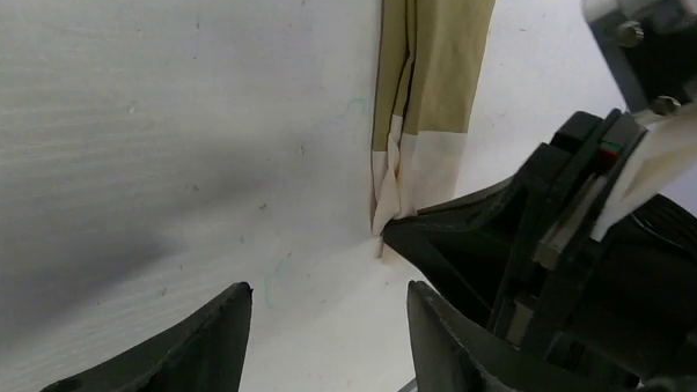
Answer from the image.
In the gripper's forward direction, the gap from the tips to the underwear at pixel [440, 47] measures 12.6 cm.
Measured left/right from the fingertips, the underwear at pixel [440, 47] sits 5.1 cm to the right.
